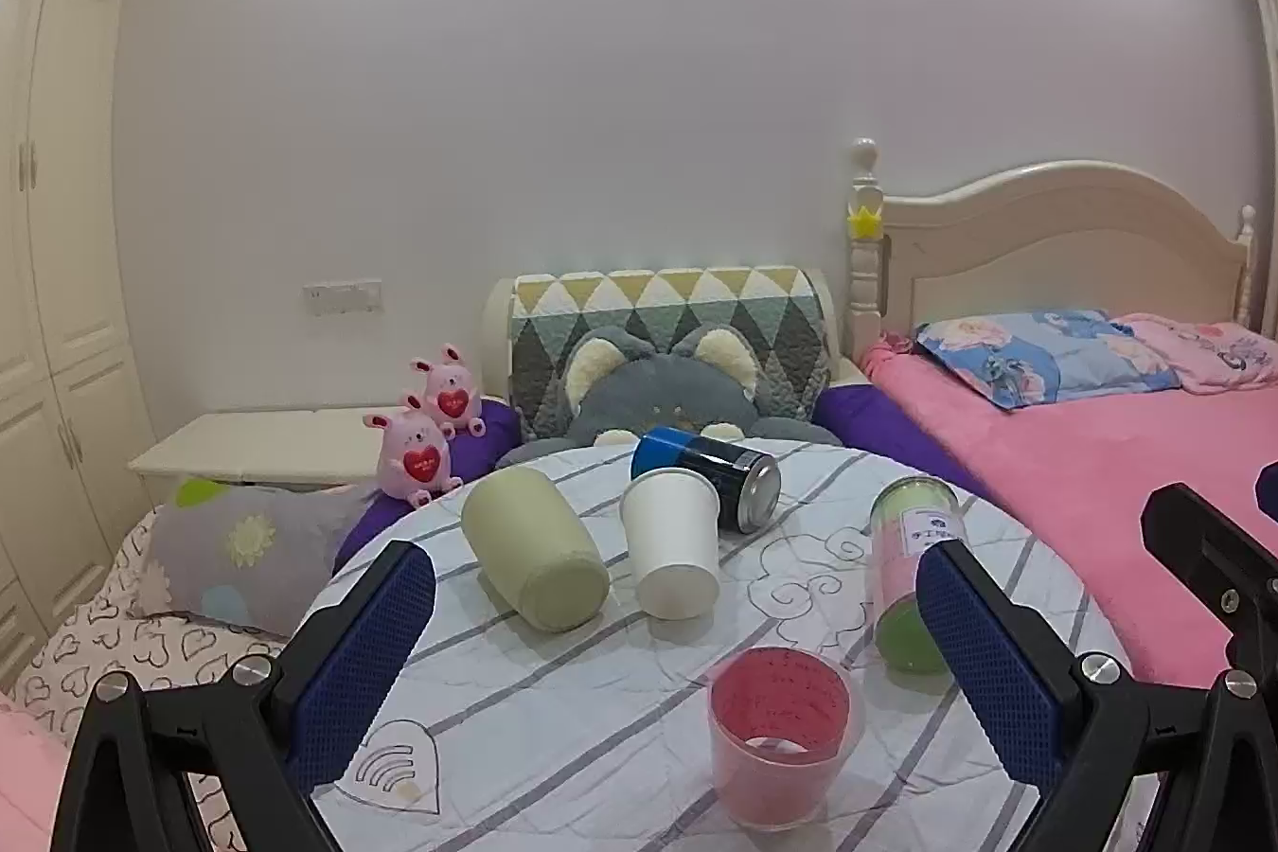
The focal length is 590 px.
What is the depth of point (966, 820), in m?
0.182
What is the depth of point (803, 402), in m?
1.163
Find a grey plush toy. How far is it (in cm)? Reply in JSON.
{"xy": [624, 388], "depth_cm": 105.1}
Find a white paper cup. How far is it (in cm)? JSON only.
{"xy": [671, 507], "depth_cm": 37.6}
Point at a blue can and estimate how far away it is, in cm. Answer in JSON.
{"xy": [744, 478], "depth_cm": 42.4}
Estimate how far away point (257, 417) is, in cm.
135.2
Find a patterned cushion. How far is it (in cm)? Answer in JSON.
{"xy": [771, 303], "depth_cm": 120.3}
